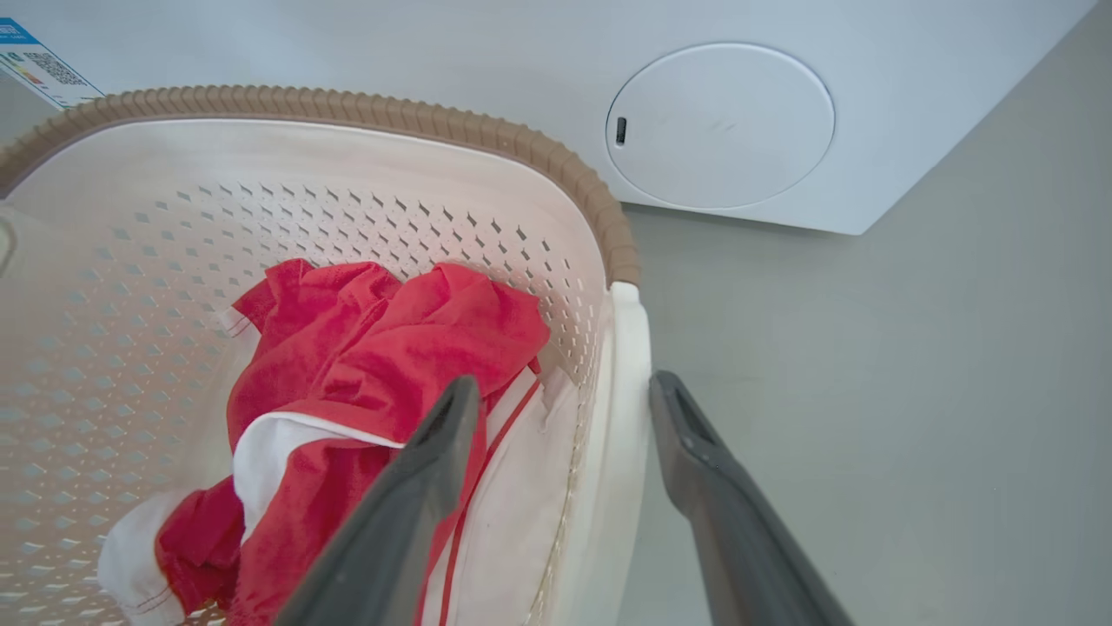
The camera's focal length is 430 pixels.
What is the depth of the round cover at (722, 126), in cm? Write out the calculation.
Physical span ≈ 10.0 cm
Opposite edges: (608, 126), (834, 126)
Span in the image = 834 − 608 = 226 px
Depth = focal length × physical span / span in the image = 430 × 10.0 / 226 = 19.0 cm
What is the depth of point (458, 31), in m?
0.18
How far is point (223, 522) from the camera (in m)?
0.19
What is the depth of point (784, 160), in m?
0.21
